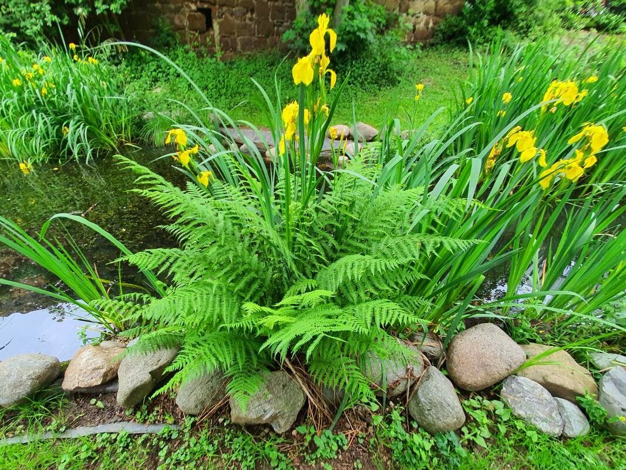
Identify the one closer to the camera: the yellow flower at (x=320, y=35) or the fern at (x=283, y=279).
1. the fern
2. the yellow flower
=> 2. the yellow flower
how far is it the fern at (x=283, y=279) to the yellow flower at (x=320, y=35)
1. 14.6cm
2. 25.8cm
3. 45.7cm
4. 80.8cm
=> 4. 80.8cm
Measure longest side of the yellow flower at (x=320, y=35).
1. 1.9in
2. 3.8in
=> 2. 3.8in
